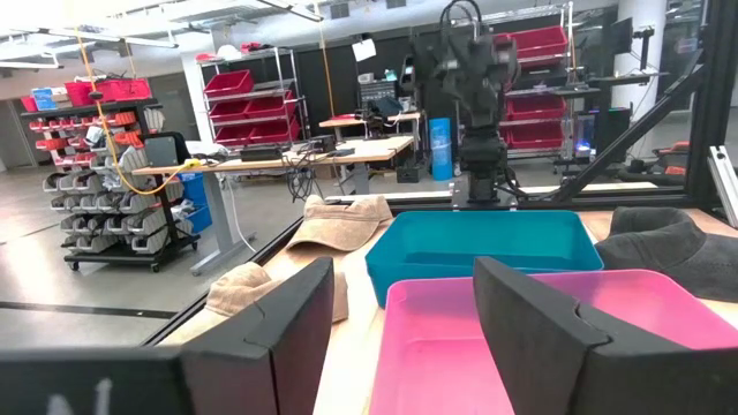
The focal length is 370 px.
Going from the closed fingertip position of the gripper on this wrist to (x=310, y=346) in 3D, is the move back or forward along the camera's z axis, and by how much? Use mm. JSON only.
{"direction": "back", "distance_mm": 30}

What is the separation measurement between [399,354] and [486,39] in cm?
43.5

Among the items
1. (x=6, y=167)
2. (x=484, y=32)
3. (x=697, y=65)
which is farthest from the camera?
(x=6, y=167)

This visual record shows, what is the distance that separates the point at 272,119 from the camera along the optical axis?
5.31 meters

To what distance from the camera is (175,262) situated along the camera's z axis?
11.038ft

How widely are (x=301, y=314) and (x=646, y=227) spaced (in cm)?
66.5

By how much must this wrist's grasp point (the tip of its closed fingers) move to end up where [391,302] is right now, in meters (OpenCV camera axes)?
(0.009, 0.069, 0.254)

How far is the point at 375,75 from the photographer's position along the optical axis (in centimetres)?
526.0

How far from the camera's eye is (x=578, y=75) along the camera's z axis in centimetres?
425.2

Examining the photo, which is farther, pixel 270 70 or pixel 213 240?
pixel 270 70

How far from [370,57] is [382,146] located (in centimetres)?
320.8

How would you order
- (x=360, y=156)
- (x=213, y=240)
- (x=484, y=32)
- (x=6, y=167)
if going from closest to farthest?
(x=484, y=32), (x=360, y=156), (x=213, y=240), (x=6, y=167)

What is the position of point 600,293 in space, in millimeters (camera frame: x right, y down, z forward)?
(215, 77, 349)

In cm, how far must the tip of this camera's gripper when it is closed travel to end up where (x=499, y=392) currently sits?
27.8

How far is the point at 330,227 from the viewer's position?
68.9 centimetres

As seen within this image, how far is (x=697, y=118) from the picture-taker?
0.63m

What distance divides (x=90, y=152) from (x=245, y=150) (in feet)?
4.97

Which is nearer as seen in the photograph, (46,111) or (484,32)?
(484,32)

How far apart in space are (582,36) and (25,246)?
21.842ft

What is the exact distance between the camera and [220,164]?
2522 mm

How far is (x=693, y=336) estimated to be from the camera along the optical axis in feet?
1.01

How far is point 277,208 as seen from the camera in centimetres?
430.3

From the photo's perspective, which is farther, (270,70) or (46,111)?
(270,70)

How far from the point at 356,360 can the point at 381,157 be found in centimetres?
192.1

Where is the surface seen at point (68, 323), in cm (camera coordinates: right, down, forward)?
(-206.8, 76.0, 251.7)

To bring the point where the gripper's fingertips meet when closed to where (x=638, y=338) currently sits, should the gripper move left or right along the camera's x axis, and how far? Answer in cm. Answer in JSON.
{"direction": "right", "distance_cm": 3.3}

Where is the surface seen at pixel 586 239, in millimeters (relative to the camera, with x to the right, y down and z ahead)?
(273, 35, 474)
